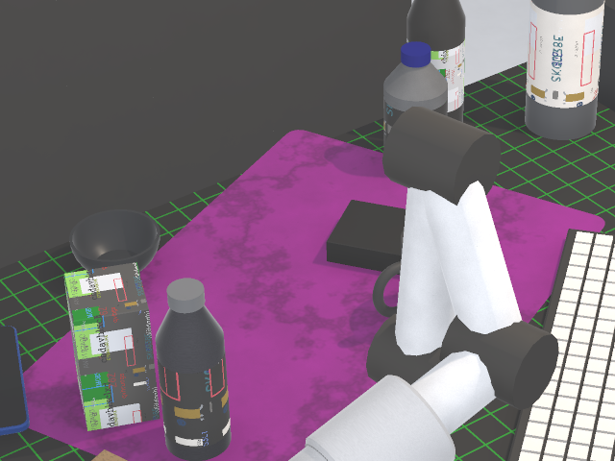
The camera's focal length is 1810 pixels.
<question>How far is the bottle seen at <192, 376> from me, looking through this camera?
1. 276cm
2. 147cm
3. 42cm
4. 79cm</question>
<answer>2</answer>
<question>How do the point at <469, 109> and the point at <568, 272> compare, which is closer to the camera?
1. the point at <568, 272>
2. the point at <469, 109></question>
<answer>1</answer>
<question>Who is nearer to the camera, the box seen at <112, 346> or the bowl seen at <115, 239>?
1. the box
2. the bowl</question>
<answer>1</answer>
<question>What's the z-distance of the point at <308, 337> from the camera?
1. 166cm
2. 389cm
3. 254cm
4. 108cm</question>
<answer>1</answer>
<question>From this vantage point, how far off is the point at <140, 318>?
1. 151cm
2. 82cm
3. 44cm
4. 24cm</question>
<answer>1</answer>
